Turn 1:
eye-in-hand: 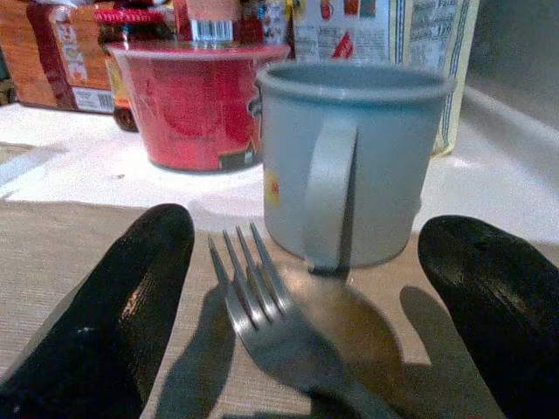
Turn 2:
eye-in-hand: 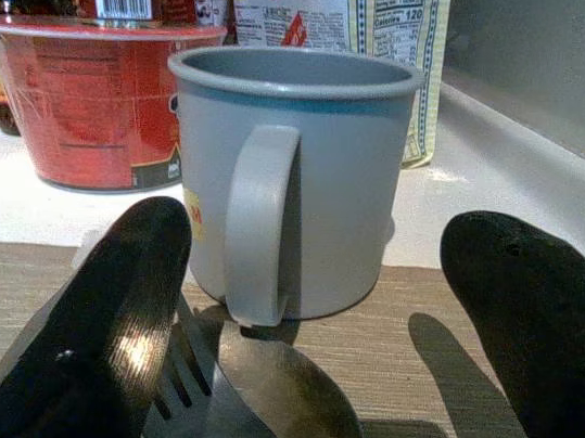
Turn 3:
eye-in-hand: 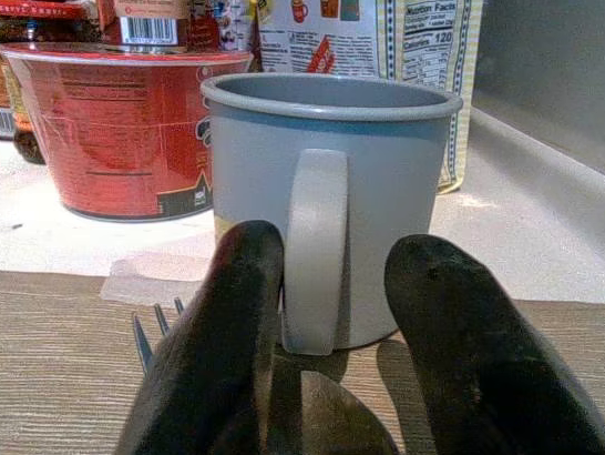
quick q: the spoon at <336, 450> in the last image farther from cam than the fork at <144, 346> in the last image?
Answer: no
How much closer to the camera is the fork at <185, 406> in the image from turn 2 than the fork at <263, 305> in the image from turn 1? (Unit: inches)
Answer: 0.9 inches
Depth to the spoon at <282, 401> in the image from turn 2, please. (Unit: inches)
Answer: approx. 4.3 inches
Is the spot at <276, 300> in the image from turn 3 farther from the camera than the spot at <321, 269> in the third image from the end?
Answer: no
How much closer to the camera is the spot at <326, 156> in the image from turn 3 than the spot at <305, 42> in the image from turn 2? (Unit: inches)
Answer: 5.2 inches
